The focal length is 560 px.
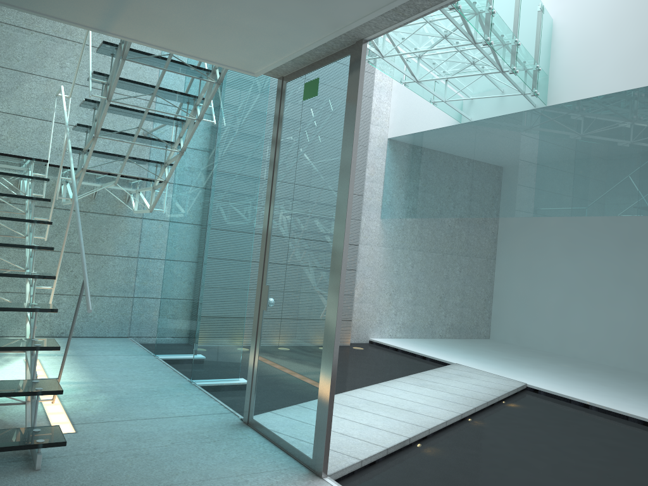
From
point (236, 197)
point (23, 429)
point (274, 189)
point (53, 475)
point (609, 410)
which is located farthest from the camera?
point (609, 410)

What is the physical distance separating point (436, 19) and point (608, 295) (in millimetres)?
4560

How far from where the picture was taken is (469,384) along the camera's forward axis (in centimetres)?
496

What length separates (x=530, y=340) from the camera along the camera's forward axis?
312 inches

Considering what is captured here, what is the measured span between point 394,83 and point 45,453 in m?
6.14

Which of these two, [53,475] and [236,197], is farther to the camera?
[236,197]

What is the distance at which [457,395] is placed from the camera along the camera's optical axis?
4490mm

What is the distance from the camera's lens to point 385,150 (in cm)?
745

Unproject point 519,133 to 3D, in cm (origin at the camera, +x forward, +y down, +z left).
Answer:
(565, -91, -197)

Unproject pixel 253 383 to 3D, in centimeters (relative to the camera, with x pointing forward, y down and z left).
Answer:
(322, 92, 41)

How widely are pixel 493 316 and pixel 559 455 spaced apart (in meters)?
5.26

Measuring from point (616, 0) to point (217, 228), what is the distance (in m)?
3.99

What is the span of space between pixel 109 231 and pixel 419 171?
3612 millimetres

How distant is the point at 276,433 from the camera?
294 cm

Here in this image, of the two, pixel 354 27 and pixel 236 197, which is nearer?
pixel 354 27

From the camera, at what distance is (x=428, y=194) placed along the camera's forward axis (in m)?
6.68

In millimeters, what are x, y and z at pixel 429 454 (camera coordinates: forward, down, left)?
(3191, 1312, -600)

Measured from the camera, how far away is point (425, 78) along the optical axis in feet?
18.2

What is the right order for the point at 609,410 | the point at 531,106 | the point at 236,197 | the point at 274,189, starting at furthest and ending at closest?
the point at 531,106 → the point at 609,410 → the point at 236,197 → the point at 274,189

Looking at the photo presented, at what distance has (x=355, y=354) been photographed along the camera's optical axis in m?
6.30

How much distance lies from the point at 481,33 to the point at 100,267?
407 cm

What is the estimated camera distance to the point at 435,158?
6655mm

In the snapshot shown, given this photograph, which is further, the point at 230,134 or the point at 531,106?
the point at 531,106
